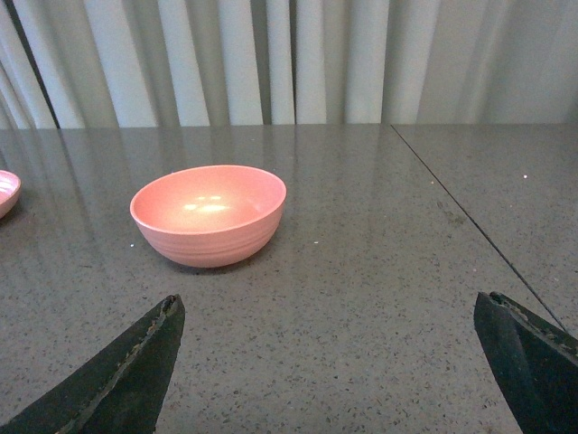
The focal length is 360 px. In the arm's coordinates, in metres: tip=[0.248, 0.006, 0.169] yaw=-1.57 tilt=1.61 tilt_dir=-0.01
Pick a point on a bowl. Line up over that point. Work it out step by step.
Bowl: at (209, 214)
Spot straight below the gripper: below the picture
Offset right in the picture: about -0.099 m
Offset up in the picture: about 0.275 m
Picture right, in the arm's axes = (cos(yaw), sin(yaw)) = (cos(-1.57), sin(-1.57)) = (0.001, -1.000)
Picture up, in the arm's axes = (-sin(yaw), cos(yaw)) = (1.000, 0.001)
Move = offset right * picture right + offset up * picture up = -0.099 * (0.001, -1.000) + 0.275 * (1.000, 0.001) = (0.275, 0.099) m
New position = tip + move = (0.248, 0.006) + (0.275, 0.099) = (0.523, 0.105) m
Length of the move = sqrt(0.275^2 + 0.099^2) = 0.292 m
Lined up before the move (within 0.02 m)? 0.292 >= 0.02, so no
